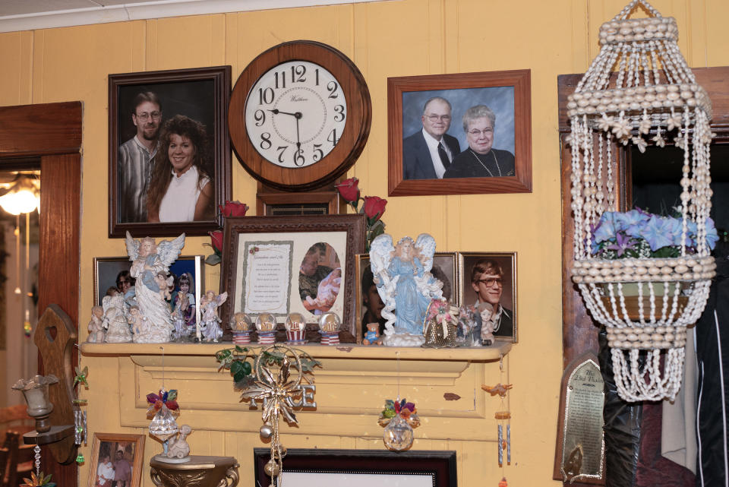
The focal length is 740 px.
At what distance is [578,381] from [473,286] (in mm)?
411

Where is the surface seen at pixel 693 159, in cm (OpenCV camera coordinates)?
(83, -21, 186)

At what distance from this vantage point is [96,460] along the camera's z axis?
2.48m

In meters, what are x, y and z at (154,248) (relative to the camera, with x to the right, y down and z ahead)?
(-0.66, 0.02, 2.32)

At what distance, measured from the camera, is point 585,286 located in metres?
1.90

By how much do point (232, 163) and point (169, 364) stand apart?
0.69 metres

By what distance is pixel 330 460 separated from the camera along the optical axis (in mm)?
2299

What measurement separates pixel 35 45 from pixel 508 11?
1.68 meters

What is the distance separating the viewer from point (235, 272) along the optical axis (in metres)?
2.30

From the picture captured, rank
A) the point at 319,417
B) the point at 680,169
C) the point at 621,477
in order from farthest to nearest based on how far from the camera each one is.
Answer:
the point at 680,169 > the point at 319,417 > the point at 621,477

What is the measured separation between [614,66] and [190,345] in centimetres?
153

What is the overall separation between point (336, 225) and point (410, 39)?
65 centimetres

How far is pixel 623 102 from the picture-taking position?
1.83 meters

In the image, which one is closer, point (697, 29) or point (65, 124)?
point (697, 29)

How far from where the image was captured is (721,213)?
3266 mm

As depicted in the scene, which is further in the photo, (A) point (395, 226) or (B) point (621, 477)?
(A) point (395, 226)

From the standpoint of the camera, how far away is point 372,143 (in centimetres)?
237

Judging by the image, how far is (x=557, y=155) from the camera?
2.24 meters

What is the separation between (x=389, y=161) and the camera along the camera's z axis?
2334mm

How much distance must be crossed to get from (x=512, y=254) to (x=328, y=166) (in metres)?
0.64

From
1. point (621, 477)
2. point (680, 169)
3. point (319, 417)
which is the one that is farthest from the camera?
point (680, 169)

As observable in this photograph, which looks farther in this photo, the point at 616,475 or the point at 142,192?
the point at 142,192

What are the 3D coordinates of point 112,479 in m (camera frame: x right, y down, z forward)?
(-0.84, 0.79, 2.47)
